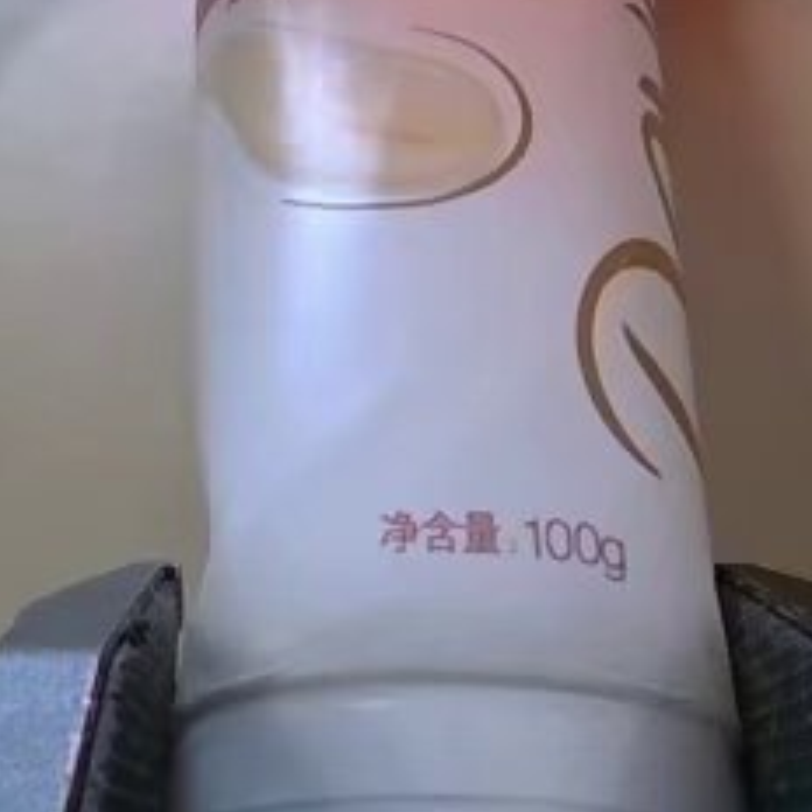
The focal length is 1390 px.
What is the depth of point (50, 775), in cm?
7.1
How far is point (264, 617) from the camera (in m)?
0.09
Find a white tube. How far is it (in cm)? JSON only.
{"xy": [428, 362], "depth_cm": 9.9}
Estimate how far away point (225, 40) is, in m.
0.13
